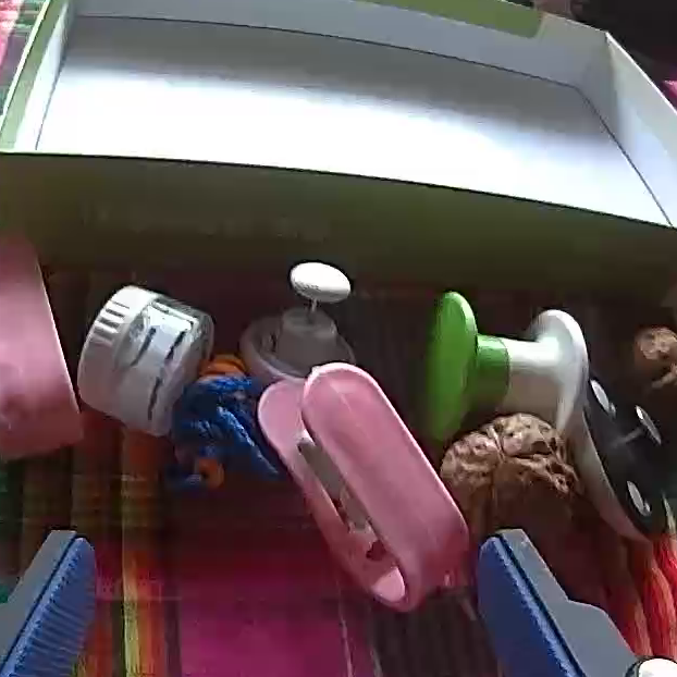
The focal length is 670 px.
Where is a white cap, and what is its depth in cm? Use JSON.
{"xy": [140, 358], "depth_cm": 12.5}
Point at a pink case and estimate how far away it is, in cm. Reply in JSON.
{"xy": [21, 358], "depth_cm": 12.2}
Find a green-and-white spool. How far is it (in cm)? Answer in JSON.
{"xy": [494, 364], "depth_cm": 14.1}
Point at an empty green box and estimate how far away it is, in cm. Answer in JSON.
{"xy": [353, 222], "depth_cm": 16.0}
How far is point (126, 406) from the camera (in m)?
0.126
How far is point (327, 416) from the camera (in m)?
0.117
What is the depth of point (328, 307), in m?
0.172
